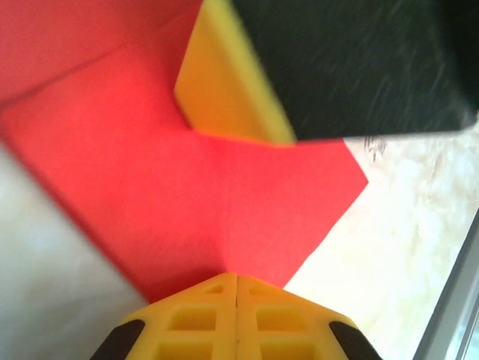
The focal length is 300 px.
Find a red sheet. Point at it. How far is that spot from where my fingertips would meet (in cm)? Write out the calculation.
Where the fingertips would meet: pixel (237, 290), depth ≈ 9.4 cm
Red sheet: pixel (183, 206), depth ≈ 9.0 cm
Ahead = object depth − fingertip depth = 9.0 − 9.4 = -0.4 cm
Right of the fingertips ≈ -1.6 cm
Down from the fingertips ≈ -2.7 cm
Total distance = √(ahead² + right² + down²) = √((-0.4)² + (-1.6)² + (-2.7)²) = 3.2 cm
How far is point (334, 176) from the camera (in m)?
0.128
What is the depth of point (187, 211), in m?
0.090
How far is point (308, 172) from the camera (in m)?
0.119
